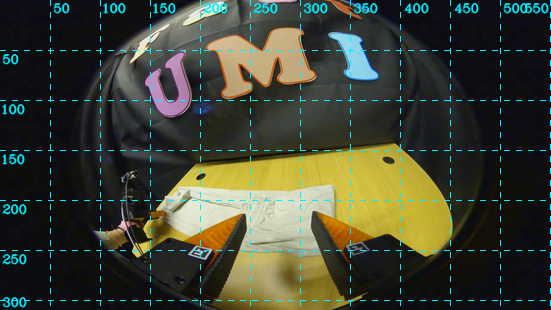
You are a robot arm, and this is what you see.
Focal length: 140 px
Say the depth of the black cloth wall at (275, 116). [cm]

48 centimeters

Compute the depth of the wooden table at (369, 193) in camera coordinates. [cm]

34 centimeters

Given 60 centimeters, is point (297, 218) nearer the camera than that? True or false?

true

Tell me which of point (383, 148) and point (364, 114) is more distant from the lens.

point (383, 148)

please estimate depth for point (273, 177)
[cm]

50 centimeters

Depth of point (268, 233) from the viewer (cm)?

29 centimeters

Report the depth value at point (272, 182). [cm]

48 centimeters

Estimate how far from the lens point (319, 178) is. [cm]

46 centimeters

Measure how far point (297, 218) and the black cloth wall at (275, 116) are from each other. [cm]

39 centimeters

